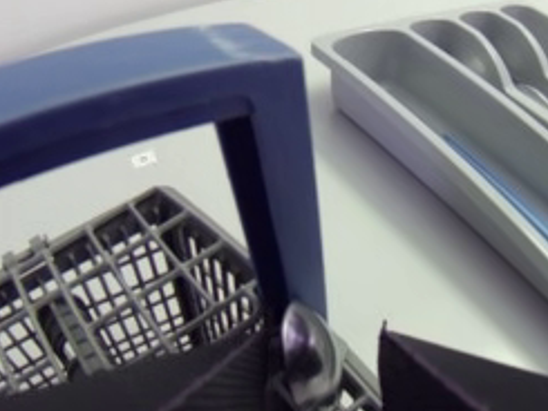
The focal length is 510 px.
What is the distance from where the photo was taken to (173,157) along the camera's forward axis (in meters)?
0.384

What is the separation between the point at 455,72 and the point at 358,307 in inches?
8.15

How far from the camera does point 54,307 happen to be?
0.148m

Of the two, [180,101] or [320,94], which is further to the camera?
[320,94]

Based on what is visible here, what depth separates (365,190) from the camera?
1.153ft

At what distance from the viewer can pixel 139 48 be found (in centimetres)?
7.0

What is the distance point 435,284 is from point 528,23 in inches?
13.96

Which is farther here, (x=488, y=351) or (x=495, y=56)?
(x=495, y=56)

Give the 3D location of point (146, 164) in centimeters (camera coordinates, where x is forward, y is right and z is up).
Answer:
(37.9, -9.8, 3.2)

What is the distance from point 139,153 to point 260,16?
266mm

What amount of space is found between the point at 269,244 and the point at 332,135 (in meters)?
0.310

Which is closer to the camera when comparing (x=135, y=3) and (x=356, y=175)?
(x=356, y=175)

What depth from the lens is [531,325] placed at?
0.267 m

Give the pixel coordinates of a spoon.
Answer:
[305, 365]

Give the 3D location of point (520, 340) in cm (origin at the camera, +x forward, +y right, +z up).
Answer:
(26.0, 14.1, -7.9)

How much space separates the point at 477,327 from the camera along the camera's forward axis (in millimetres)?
269

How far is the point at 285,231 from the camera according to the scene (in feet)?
0.314

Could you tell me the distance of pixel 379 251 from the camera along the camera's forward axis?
31.3 centimetres
